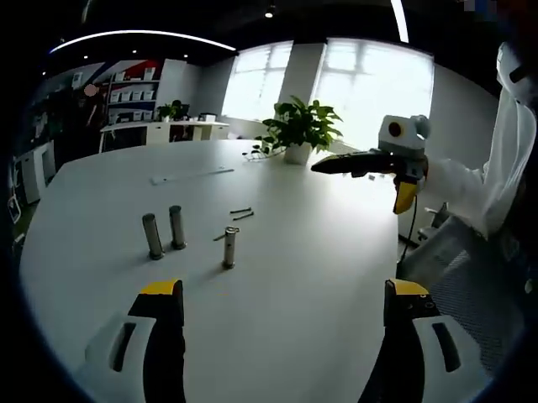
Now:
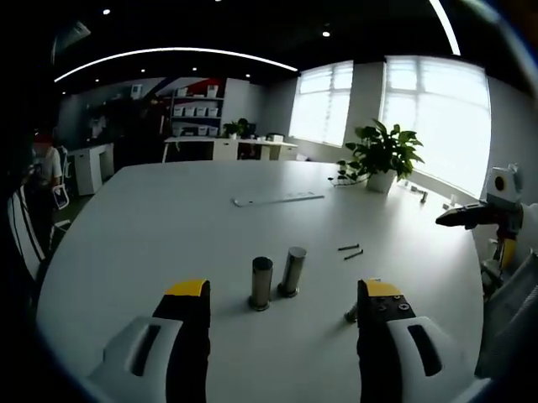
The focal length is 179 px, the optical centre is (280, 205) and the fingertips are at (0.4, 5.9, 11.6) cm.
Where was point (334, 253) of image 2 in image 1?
[227, 215]
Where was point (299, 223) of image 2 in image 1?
[203, 194]
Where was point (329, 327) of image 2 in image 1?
[206, 272]
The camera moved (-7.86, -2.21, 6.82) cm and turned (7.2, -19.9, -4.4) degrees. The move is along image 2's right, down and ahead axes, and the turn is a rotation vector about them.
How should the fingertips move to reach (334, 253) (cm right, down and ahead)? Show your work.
Match in image 1: (227, 215)
Lens distortion: too large to triangulate
Estimated depth: about 29.3 cm
Right of the camera: about 9.6 cm
Down from the camera: about 8.3 cm
Offset = (right, down, depth) - fingertips = (9.6, 8.3, 29.3) - (0.4, 5.9, 11.6) = (9.2, 2.4, 17.7) cm
Is that point where the fingertips would close? no
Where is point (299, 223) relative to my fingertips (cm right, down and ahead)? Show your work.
Match in image 1: (203, 194)
Lens distortion: too large to triangulate
Estimated depth: about 37.6 cm
Right of the camera: about 4.2 cm
Down from the camera: about 3.9 cm
Offset = (right, down, depth) - fingertips = (4.2, 3.9, 37.6) - (0.4, 5.9, 11.6) = (3.8, -2.0, 26.0) cm
Is that point where the fingertips would close? no
